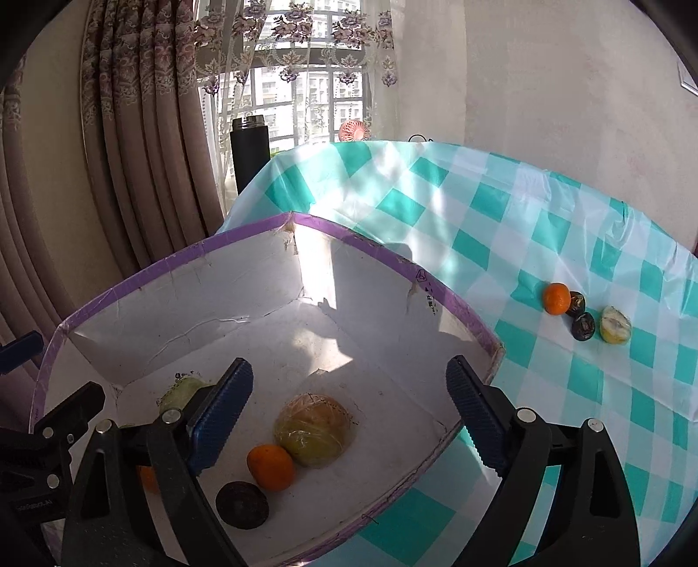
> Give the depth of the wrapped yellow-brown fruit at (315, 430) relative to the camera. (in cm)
17.7
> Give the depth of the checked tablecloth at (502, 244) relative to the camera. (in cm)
35.7
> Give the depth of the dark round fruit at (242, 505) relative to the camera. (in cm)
13.0
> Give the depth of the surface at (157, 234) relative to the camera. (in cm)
59.7
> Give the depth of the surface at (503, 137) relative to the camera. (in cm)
74.7
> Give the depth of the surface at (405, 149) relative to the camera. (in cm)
39.4
